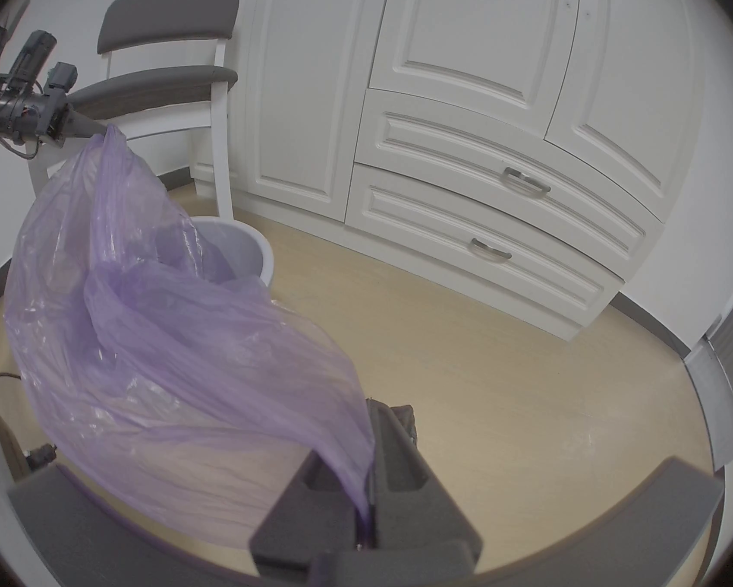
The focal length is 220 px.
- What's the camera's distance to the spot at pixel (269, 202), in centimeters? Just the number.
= 70.0
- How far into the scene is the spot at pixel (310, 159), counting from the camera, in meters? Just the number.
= 0.553
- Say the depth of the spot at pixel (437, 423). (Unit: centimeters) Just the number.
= 34.3
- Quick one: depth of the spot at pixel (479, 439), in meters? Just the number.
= 0.327
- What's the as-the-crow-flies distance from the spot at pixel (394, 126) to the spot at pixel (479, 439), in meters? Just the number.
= 0.652
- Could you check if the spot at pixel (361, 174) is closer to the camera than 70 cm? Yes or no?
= yes
